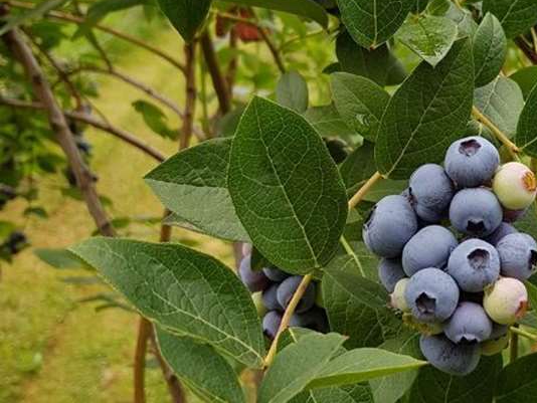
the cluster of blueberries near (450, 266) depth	29 cm
